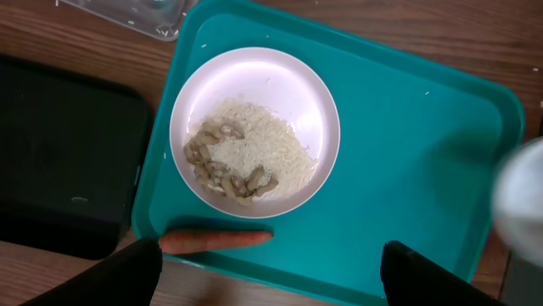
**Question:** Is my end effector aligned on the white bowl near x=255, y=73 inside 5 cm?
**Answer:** yes

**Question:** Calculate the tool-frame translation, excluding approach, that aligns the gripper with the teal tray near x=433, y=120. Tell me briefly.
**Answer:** Go 19.3 cm to the right and 3.6 cm down.

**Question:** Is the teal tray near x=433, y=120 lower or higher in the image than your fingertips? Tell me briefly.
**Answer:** The teal tray near x=433, y=120 is higher in the image.

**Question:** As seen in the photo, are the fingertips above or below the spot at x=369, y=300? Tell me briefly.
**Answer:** The fingertips appear above the spot at x=369, y=300 in the photo.

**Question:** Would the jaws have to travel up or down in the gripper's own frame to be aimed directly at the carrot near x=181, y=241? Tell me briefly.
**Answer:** Move down.

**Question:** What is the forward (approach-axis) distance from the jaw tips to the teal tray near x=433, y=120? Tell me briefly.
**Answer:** Something like 24.3 cm.

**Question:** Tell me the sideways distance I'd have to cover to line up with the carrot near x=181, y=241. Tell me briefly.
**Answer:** It's 9.8 cm to the left.

